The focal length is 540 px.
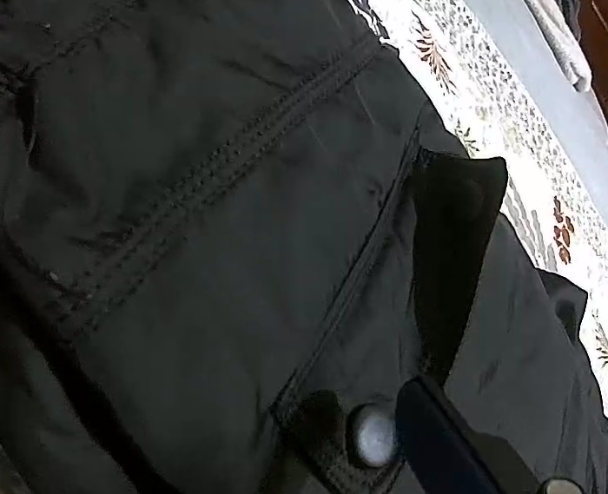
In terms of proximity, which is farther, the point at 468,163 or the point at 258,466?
the point at 468,163

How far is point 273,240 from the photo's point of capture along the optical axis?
0.12 m

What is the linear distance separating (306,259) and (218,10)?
6.6 cm

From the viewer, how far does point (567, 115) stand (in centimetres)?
98.6

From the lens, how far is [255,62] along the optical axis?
12.9 cm

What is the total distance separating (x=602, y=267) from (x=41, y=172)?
807 millimetres

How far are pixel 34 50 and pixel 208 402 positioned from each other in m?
0.07

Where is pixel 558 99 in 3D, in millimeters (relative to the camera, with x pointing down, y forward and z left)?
(-286, 972, -531)

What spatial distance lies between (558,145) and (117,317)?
83.1cm

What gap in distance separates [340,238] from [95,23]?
0.08 meters

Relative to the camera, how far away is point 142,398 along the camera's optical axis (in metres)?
0.09

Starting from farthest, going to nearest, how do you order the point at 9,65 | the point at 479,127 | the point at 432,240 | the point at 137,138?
the point at 479,127 → the point at 432,240 → the point at 137,138 → the point at 9,65

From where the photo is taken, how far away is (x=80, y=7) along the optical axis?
0.09 meters

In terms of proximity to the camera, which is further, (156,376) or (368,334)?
(368,334)

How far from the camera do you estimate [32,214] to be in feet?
0.26

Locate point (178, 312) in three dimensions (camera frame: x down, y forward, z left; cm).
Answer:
(1.2, 9.5, 2.3)

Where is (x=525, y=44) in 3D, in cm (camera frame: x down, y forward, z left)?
(-38.3, 93.9, -45.5)

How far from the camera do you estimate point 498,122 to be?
0.58 m

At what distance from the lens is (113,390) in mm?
83

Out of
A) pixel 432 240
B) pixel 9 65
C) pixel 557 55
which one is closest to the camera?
pixel 9 65

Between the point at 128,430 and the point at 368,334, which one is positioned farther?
the point at 368,334

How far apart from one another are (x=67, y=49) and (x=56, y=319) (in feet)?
0.16

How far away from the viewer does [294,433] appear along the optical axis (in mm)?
115
